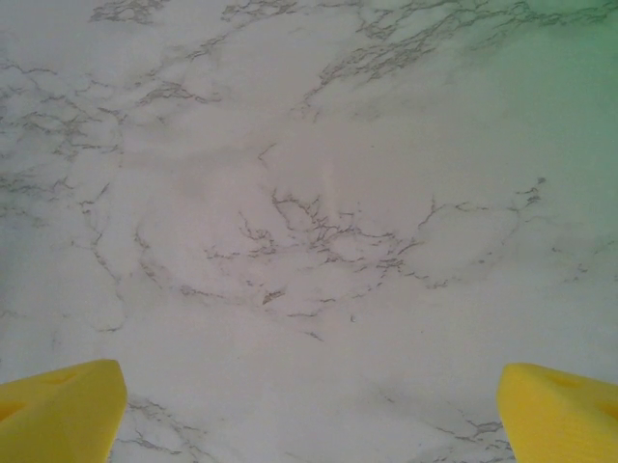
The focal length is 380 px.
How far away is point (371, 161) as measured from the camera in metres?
0.218

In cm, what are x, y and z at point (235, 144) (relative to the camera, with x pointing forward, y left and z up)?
(24.4, 4.7, 5.8)

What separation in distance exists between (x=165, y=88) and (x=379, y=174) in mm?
164

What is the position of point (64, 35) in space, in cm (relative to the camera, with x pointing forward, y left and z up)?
(29.8, 19.4, 15.8)

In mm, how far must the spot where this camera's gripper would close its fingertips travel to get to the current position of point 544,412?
50

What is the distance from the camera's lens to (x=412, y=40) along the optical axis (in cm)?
22.0

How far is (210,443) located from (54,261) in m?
0.171

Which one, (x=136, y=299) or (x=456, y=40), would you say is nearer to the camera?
(x=456, y=40)

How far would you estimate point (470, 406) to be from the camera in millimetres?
189

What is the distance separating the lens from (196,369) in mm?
233

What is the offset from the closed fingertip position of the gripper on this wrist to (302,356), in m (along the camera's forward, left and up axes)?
(0.123, 0.004, -0.033)

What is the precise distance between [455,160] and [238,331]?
0.158m

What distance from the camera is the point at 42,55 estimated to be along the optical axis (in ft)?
0.991

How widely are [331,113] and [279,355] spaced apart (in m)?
0.146

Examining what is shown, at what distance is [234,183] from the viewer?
9.48 inches

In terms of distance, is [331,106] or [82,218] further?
[82,218]

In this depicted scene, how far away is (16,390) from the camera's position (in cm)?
7.4

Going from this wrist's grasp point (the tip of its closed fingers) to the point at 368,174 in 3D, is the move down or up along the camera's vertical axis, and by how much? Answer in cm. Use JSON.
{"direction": "up", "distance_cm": 7.1}

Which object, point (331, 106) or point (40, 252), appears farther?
point (40, 252)

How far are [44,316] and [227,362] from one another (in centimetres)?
14.9

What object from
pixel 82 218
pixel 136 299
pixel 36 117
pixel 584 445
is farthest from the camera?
pixel 36 117

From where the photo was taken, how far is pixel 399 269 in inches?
8.14

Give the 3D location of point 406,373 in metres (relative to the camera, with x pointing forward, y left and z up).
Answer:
(0.200, -0.051, -0.073)

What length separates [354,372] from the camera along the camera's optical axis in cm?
20.7

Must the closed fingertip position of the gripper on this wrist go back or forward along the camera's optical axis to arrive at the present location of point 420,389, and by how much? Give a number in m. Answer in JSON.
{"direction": "forward", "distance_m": 0.104}

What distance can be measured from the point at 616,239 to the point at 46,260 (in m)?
0.354

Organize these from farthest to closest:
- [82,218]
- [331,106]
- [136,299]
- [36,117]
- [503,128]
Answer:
[36,117] > [82,218] > [136,299] > [331,106] > [503,128]
